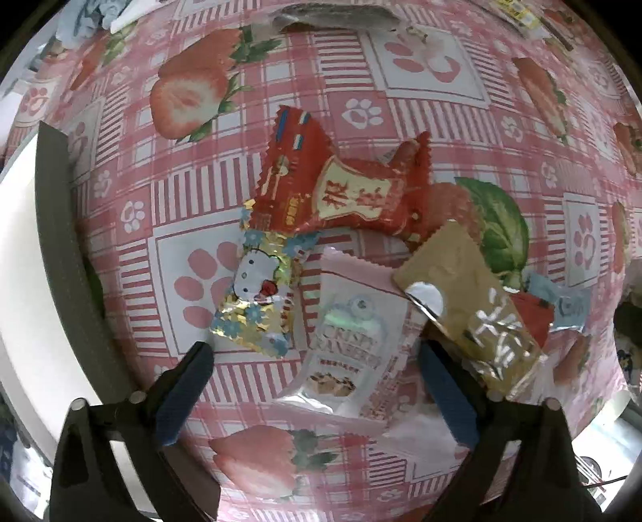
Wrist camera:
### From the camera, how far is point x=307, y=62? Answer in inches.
About 3.7 inches.

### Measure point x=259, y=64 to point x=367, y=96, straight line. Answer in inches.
Best guess: 2.4 inches.

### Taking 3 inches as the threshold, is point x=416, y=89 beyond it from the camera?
Yes

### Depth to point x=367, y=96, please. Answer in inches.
About 3.8 inches from the camera.

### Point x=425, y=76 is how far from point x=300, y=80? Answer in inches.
About 2.7 inches apart.

